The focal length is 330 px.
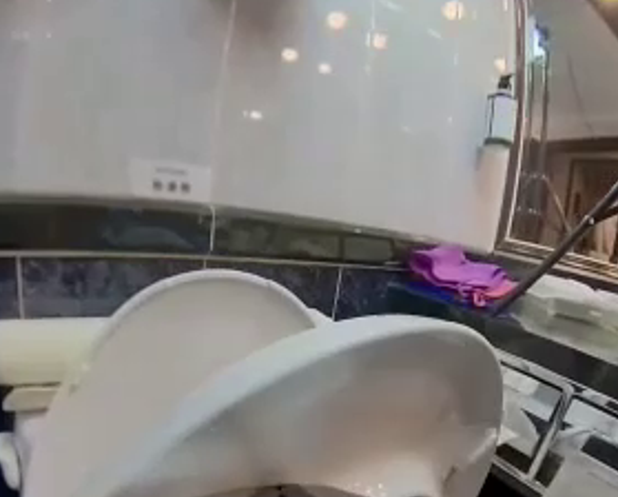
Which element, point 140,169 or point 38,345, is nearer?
point 38,345

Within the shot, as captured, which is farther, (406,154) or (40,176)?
(406,154)

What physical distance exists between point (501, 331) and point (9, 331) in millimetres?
621

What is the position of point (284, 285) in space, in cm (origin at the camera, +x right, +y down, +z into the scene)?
(-3.7, 5.5, 50.7)

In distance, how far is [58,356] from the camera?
11.04 inches

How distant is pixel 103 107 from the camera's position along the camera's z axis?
0.347 m

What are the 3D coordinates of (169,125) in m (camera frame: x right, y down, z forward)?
(-0.167, -0.157, 0.392)

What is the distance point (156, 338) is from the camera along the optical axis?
23.0 centimetres

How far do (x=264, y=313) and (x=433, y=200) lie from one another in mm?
500

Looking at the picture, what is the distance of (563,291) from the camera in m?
0.599

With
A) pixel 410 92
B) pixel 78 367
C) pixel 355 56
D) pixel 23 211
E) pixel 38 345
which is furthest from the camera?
pixel 410 92

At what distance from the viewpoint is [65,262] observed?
340 mm

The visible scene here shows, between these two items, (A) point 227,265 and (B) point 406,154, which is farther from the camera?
(B) point 406,154

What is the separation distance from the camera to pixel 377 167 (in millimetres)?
575

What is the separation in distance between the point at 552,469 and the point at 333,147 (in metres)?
0.556

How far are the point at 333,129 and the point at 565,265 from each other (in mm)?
677

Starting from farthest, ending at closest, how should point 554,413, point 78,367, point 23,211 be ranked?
point 554,413
point 23,211
point 78,367

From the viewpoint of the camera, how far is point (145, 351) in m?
0.224

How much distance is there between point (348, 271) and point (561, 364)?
34.7cm

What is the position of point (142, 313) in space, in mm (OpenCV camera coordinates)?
(-122, 45, 224)

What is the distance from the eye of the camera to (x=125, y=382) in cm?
21.2

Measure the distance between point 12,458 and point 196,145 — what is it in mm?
415

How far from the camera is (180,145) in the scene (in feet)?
1.320
